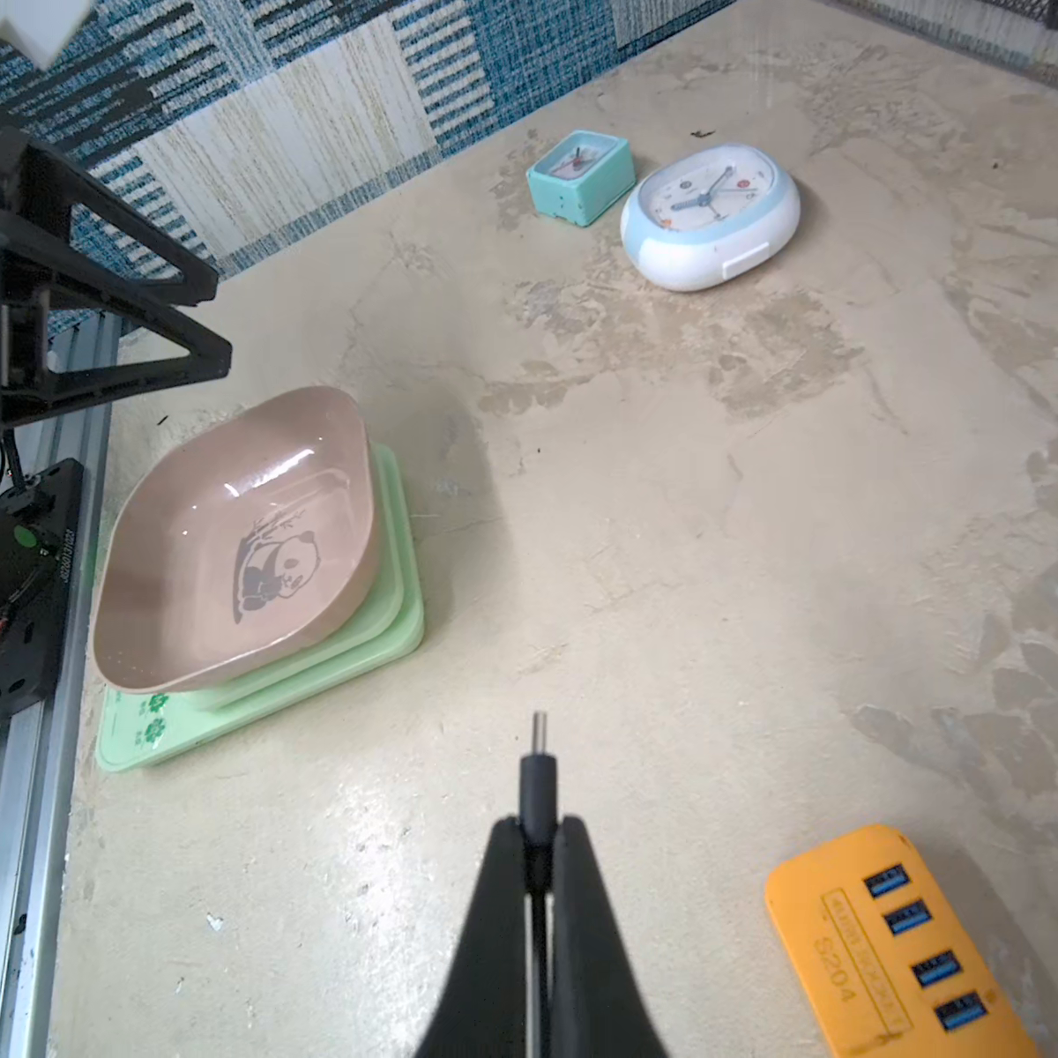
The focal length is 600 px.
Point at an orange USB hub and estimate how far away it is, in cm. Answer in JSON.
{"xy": [901, 952], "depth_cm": 17.6}
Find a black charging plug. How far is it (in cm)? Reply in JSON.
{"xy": [539, 779], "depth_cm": 9.5}
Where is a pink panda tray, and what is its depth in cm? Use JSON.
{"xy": [250, 551], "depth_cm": 32.3}
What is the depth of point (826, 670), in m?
0.248
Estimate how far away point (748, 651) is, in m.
0.261
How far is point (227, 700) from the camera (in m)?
0.291
